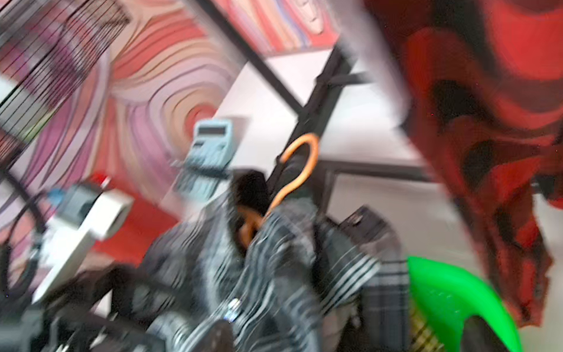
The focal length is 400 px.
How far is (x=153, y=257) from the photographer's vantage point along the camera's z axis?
0.515m

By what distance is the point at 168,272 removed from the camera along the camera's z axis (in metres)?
0.474

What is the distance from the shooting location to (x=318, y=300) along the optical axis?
0.965 ft

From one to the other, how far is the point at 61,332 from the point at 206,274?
0.106 metres

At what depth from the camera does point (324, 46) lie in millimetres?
834

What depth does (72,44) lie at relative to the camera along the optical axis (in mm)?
770

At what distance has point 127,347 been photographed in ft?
1.204

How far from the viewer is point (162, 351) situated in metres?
0.354

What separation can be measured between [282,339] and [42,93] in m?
0.666

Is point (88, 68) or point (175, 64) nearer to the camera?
point (88, 68)

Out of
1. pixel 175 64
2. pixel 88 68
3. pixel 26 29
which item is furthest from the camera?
pixel 175 64

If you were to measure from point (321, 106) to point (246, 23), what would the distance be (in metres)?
0.376

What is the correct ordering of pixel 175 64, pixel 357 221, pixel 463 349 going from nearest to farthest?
1. pixel 463 349
2. pixel 357 221
3. pixel 175 64

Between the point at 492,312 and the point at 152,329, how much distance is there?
0.273m

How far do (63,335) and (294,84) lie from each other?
1.861ft

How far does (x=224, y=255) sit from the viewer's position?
1.214ft

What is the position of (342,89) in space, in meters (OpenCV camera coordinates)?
(0.109, -0.145, 0.686)

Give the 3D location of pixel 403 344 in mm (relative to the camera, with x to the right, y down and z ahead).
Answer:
(99, 123, 325)

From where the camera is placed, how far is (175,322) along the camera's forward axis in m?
0.387

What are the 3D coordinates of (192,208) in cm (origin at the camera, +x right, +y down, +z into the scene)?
(-15.5, 4.8, 78.5)

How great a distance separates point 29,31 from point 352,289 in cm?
70.7

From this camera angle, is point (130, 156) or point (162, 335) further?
point (130, 156)

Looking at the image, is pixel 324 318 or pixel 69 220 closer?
pixel 324 318
